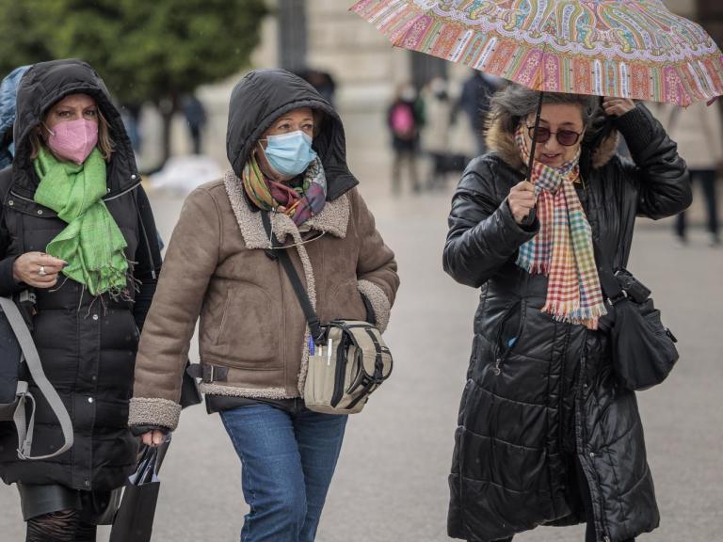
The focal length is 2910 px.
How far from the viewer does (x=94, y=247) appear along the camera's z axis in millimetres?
8055

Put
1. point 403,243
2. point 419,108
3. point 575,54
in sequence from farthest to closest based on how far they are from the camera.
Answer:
point 419,108 → point 403,243 → point 575,54

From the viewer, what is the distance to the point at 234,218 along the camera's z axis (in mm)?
7739

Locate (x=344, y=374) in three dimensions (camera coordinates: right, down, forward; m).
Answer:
(-0.05, 0.27, 7.53)

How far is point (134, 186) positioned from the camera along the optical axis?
27.7ft

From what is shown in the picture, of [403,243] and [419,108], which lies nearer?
[403,243]

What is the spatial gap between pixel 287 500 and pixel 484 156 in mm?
1258

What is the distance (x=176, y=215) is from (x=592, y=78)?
92.3 ft

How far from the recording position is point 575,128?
25.5ft

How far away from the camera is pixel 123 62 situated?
48519 millimetres

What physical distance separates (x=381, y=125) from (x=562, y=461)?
52571mm

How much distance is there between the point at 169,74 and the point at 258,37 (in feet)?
7.86

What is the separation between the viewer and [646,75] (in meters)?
7.20

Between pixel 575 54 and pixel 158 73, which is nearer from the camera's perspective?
pixel 575 54

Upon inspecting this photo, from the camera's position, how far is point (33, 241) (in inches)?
321

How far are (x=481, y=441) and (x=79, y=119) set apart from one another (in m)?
1.45

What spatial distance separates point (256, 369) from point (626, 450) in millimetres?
1016

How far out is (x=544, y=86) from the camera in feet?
23.1

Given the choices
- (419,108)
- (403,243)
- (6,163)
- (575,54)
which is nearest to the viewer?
(575,54)

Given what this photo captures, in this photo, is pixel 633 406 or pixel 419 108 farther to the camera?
pixel 419 108

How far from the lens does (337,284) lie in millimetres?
7865

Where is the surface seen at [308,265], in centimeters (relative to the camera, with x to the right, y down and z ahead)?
(-14, -1, 775)

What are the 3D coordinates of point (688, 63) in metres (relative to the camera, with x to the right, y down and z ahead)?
(0.83, -0.53, 7.42)
